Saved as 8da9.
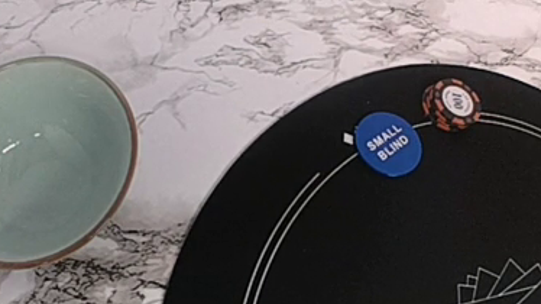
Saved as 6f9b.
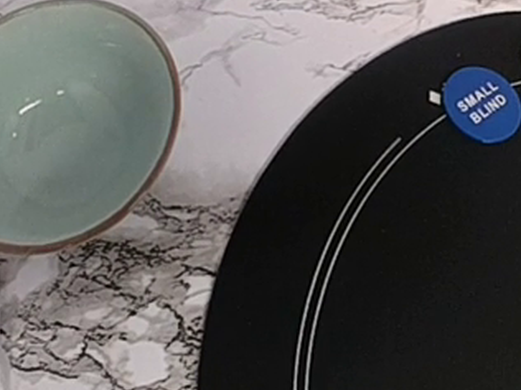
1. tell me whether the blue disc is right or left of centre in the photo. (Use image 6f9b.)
Right.
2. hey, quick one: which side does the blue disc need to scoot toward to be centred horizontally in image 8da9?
Left.
